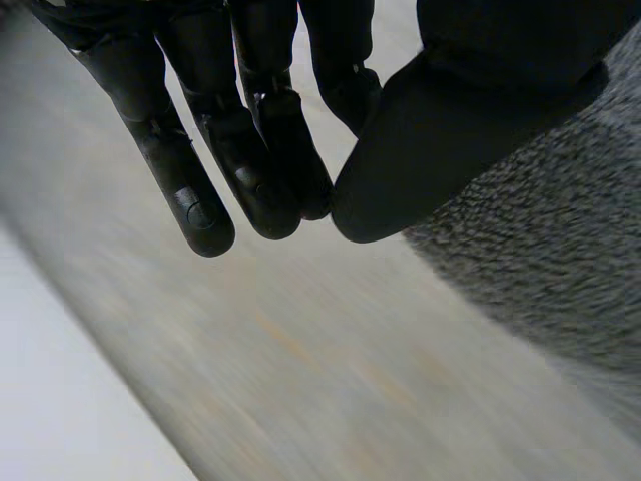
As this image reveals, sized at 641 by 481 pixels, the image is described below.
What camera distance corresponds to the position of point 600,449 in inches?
16.67

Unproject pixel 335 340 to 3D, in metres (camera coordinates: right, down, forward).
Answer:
(0.019, 0.136, 0.554)

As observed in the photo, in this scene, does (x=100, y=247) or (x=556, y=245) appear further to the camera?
(x=100, y=247)

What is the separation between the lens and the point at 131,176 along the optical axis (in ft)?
2.481

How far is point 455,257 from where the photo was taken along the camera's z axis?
0.536 metres

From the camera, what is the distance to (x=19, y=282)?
74.7cm

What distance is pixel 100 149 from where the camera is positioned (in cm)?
80.4

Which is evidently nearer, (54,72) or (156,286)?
(156,286)

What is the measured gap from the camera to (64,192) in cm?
80.2

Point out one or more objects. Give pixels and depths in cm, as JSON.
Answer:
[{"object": "towel", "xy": [561, 261], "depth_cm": 49.3}]

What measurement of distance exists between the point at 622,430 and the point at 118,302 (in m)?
0.743

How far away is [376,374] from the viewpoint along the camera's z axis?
1.713ft

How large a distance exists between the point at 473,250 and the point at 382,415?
249 mm

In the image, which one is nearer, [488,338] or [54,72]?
[488,338]

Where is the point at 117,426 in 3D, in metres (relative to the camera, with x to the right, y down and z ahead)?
(-0.325, 0.291, 0.621)

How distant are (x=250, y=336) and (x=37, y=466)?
41.7cm

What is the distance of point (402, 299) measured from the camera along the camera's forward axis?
21.33 inches

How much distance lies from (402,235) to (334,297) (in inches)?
5.21
